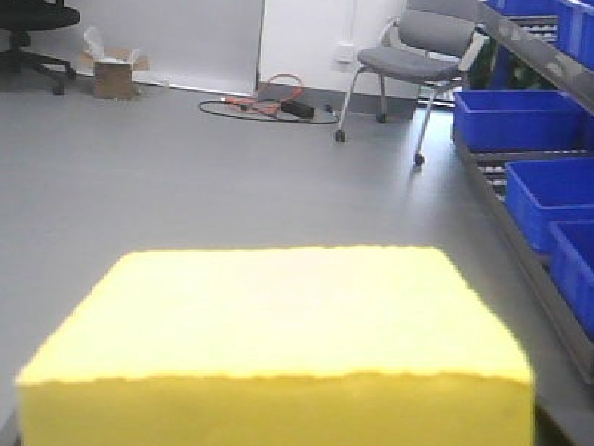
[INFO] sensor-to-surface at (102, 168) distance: 2.9 meters
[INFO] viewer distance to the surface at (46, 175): 2.8 meters
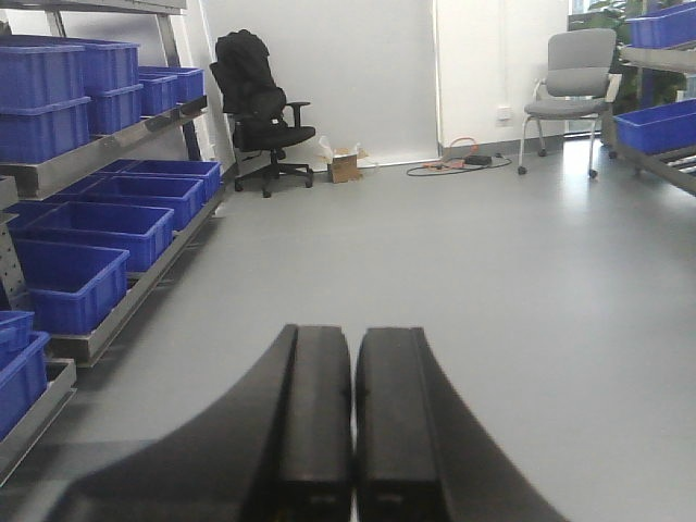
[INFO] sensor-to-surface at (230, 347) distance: 2.0 meters
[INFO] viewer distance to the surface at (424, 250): 2.6 meters
